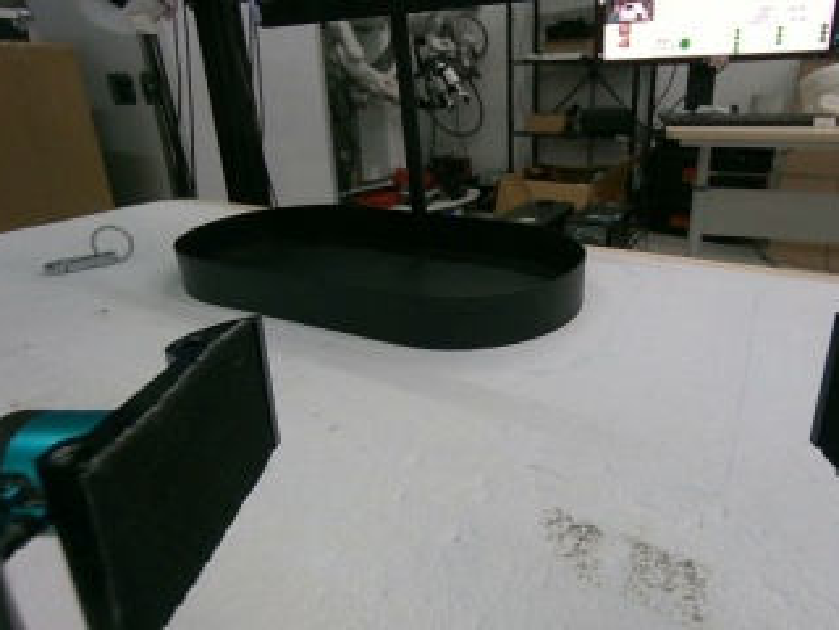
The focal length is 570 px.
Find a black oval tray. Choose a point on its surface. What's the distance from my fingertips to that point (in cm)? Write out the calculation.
Where the fingertips would meet: at (527, 347), depth ≈ 11.2 cm
Black oval tray: at (402, 295), depth ≈ 29.3 cm
Ahead = object depth - fingertip depth = 29.3 - 11.2 = 18.1 cm
Right of the fingertips ≈ -5.0 cm
Down from the fingertips ≈ -1.6 cm
Distance = sqrt(ahead^2 + right^2 + down^2) = sqrt(18.1^2 + (-5.0)^2 + (-1.6)^2) = 18.8 cm
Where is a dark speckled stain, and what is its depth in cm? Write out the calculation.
Location: (656, 578)
Opposite edges: (545, 531), (707, 600)
Apparent size = sqrt((707 - 545)^2 + (600 - 531)^2) = 176 px
Physical size ≈ 4.9 cm
Distance from the camera = focal length * physical size / apparent size = 570 * 4.9 / 176 = 15.9 cm
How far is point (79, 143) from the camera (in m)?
1.815
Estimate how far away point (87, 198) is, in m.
1.863
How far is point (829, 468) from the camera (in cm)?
20.3
